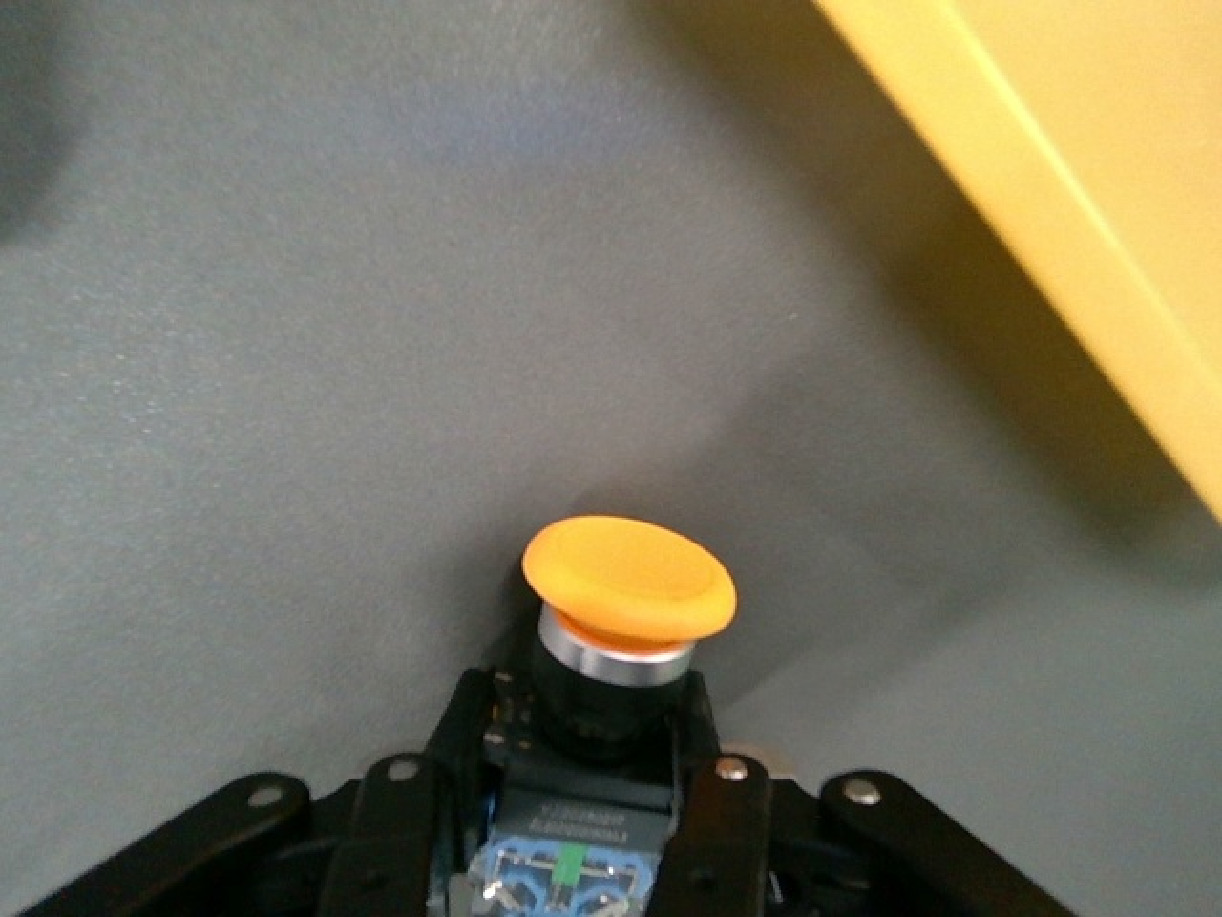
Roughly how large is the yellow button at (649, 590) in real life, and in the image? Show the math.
Actual size ≈ 4.0 cm
Endpoints: (528, 550), (733, 618)
Size in pixels = √((733 − 528)² + (618 − 550)²) = 216 px
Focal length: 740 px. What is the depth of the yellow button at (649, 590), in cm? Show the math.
Distance from the camera = focal length × actual size / size in pixels = 740 × 4.0 / 216 = 13.7 cm
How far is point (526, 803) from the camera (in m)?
0.133
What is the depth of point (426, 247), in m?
0.135
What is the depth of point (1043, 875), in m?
0.207
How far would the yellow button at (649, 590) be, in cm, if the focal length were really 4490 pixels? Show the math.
Distance from the camera = focal length × actual size / size in pixels = 4490 × 4.0 / 216 = 83.1 cm
